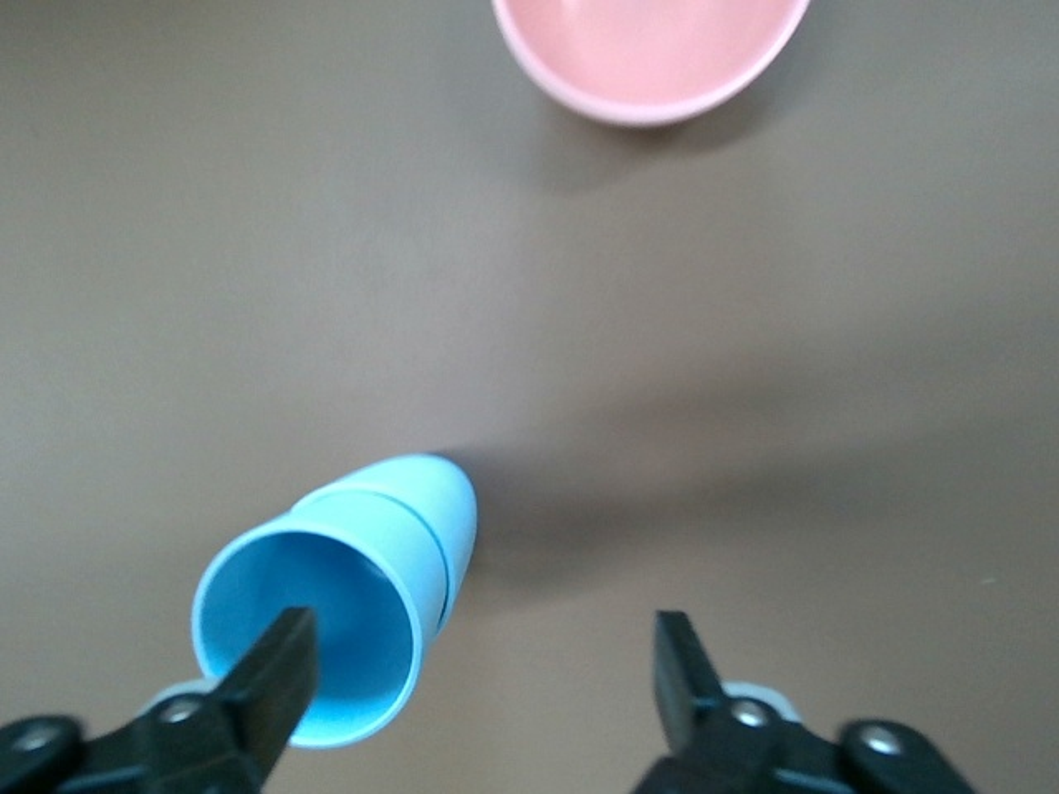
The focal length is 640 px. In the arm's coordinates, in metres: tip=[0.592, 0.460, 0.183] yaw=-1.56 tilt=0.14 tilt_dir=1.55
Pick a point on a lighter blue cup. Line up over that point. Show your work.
Lighter blue cup: pixel (373, 550)
Spot straight below the gripper: (558, 471)
Gap right in the picture ≈ -0.044 m
Gap up in the picture ≈ 0.008 m, ignoring height (the point only appears below the landing spot because of the viewpoint)
Picture right, in the arm's axes = (cos(yaw), sin(yaw)) = (cos(-1.56), sin(-1.56)) = (0.011, -1.000)
Picture up, in the arm's axes = (-sin(yaw), cos(yaw)) = (1.000, 0.011)
Move = gap right × picture right + gap up × picture up = -0.044 × (0.011, -1.000) + 0.008 × (1.000, 0.011) = (0.008, 0.044) m
New position = tip + move = (0.592, 0.460) + (0.008, 0.044) = (0.600, 0.504) m
Length of the move = √(0.008² + 0.044²) = 0.045 m
Lined up already (within 0.02 m)? 0.045 ≥ 0.02, so no
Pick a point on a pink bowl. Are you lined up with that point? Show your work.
Pink bowl: pixel (626, 62)
Spot straight below the gripper: (558, 471)
Gap right in the picture ≈ 0.034 m
Gap up in the picture ≈ 0.205 m
Picture right, in the arm's axes = (cos(yaw), sin(yaw)) = (cos(-1.56), sin(-1.56)) = (0.011, -1.000)
Picture up, in the arm's axes = (-sin(yaw), cos(yaw)) = (1.000, 0.011)
Move = gap right × picture right + gap up × picture up = 0.034 × (0.011, -1.000) + 0.205 × (1.000, 0.011) = (0.205, -0.032) m
New position = tip + move = (0.592, 0.460) + (0.205, -0.032) = (0.797, 0.428) m
Length of the move = √(0.205² + (-0.032)²) = 0.207 m
Lined up (within 0.02 m)? 0.207 ≥ 0.02, so no
